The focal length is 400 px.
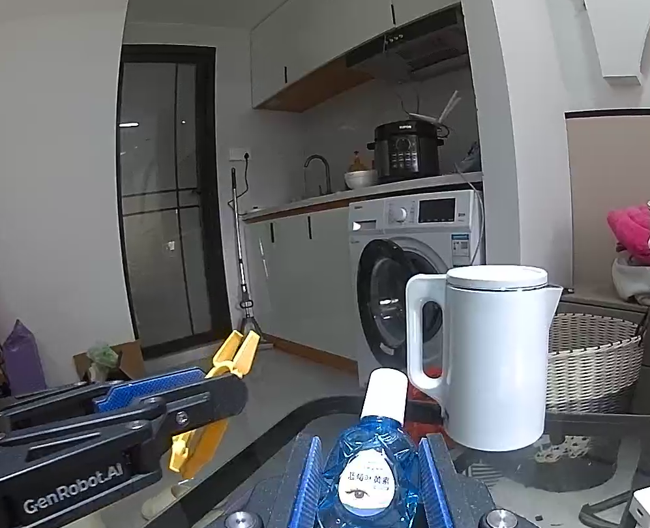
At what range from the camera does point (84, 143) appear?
5.079ft

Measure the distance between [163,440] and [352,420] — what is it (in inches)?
20.32

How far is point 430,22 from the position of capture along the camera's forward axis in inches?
58.94

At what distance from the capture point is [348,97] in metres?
2.489

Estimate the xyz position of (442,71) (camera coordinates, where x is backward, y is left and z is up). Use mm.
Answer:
(-1883, -574, 1048)

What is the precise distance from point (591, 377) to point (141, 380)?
96.9cm

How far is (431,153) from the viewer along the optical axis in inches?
62.59

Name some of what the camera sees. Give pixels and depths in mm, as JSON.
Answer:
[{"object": "slippery blue bottle", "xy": [369, 482], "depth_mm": 98}]

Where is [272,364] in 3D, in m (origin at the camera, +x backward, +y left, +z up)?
(-2.263, 0.308, -0.576)

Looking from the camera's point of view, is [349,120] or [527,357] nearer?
[527,357]

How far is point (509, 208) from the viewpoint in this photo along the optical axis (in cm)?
113.5

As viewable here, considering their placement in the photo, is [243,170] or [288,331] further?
[243,170]

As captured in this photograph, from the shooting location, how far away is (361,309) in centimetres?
160.5

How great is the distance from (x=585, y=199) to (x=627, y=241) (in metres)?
0.438

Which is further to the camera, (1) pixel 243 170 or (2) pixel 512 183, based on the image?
(1) pixel 243 170

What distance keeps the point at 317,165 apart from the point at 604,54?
78.05 inches

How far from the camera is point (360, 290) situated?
1603mm

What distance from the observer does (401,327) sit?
1481 mm
